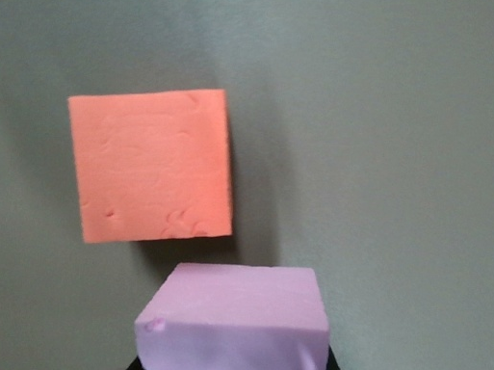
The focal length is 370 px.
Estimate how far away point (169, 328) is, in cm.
11.6
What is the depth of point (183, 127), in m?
0.15
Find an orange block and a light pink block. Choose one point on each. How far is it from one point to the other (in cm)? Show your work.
Orange block: at (152, 150), depth: about 15.0 cm
Light pink block: at (234, 337), depth: about 11.6 cm
Gap in the image plane: about 7.4 cm
Depth gap = 15.0 - 11.6 = 3.4 cm
Total distance = sqrt(gap in the image plane^2 + depth gap^2) = sqrt(7.4^2 + 3.4^2) = 8.1 cm
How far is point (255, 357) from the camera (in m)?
0.12
